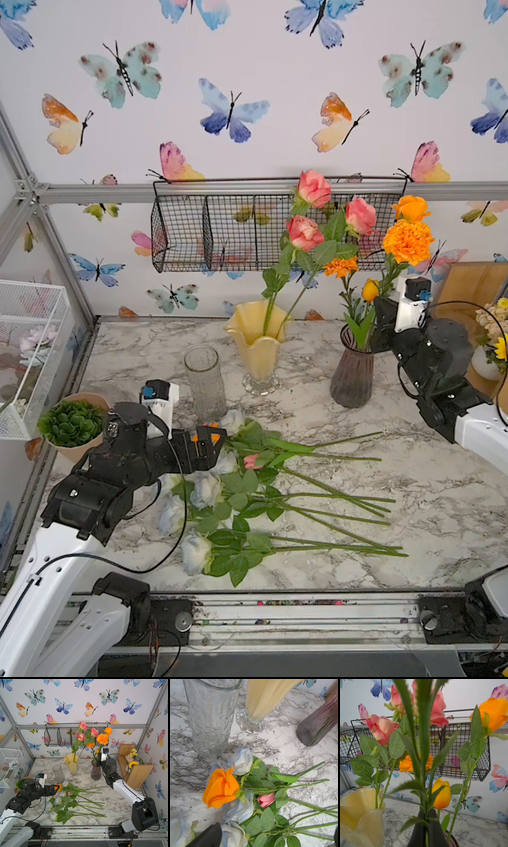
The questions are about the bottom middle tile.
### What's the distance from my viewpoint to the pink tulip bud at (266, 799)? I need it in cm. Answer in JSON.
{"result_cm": 25.4}

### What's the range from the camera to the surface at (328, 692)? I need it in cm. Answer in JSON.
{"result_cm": 63.4}

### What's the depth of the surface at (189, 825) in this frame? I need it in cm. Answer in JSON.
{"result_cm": 23.6}

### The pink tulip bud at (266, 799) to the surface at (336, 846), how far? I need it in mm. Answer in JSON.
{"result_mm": 175}

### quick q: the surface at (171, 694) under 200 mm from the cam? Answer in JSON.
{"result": false}

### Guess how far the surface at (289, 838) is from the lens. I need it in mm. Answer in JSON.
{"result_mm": 285}

